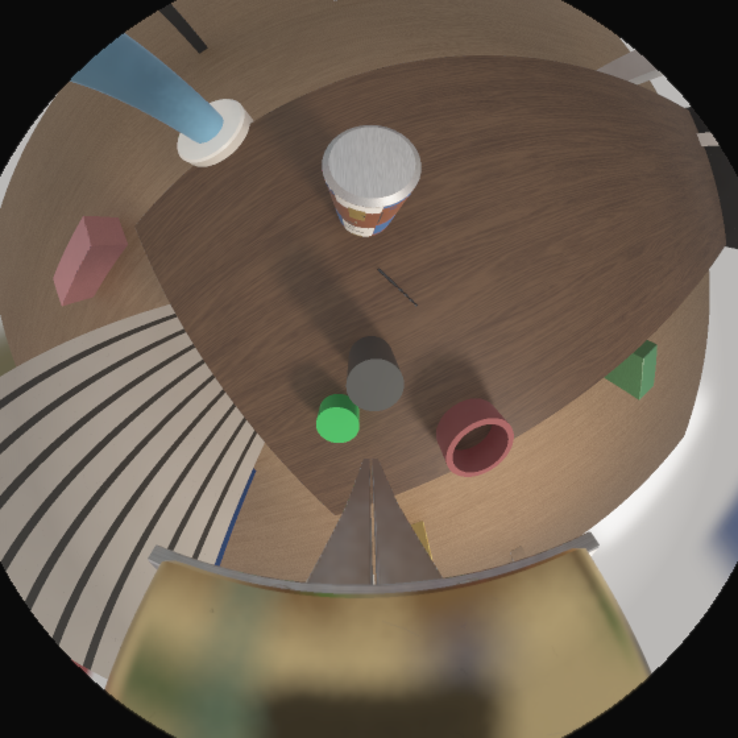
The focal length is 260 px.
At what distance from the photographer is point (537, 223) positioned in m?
0.229

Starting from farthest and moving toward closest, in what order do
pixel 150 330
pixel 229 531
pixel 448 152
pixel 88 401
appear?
1. pixel 229 531
2. pixel 150 330
3. pixel 88 401
4. pixel 448 152

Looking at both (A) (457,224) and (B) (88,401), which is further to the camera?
(B) (88,401)

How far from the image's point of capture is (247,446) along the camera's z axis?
0.719m

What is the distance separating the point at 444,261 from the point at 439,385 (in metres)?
0.143

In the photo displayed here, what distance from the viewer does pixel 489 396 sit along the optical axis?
0.311 m

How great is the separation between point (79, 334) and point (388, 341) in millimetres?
2415

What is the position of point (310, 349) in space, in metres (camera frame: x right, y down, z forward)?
(-0.064, -0.021, 0.279)

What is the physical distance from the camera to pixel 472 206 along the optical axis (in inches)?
8.85

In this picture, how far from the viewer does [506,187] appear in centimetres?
21.4

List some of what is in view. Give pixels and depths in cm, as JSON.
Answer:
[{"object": "can", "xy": [369, 177], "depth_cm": 10.6}, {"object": "cylinder", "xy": [373, 374], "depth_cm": 21.3}]

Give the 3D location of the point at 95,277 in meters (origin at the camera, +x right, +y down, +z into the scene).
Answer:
(-1.685, -0.565, 0.873)

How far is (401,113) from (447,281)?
203mm

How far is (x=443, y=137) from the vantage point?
193mm

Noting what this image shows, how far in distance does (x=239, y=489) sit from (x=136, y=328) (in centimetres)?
50.9

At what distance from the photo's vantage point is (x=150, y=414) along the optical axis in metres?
0.433

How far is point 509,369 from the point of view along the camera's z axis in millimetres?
298

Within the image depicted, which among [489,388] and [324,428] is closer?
[324,428]
